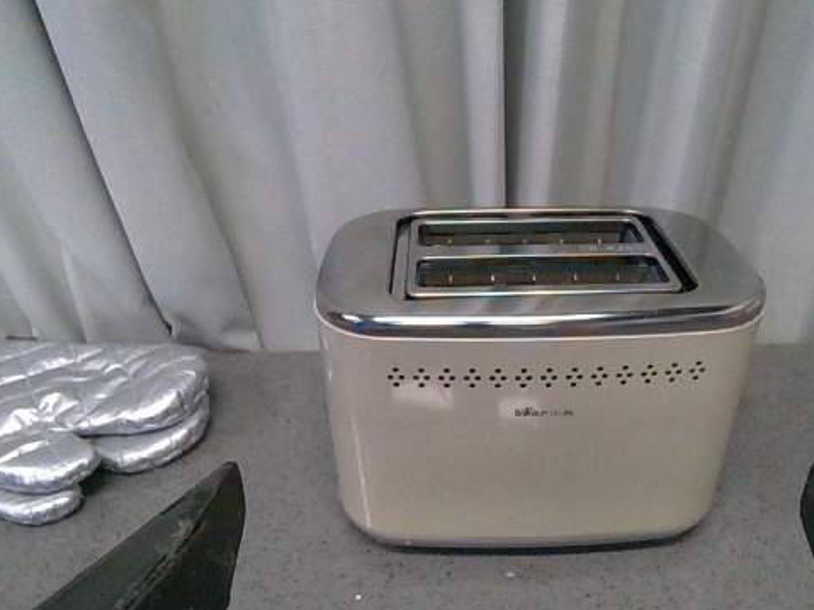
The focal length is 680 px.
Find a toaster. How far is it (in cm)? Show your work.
Position in the image: (539, 364)
Opposite edges: (325, 378), (743, 378)
Apparent span = 743 - 325 = 418 px
Physical span ~ 23.1 cm
Depth = focal length * physical span / apparent span = 680 * 23.1 / 418 = 37.6 cm
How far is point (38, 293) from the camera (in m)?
0.61
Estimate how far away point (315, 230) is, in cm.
57.3
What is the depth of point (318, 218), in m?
0.56
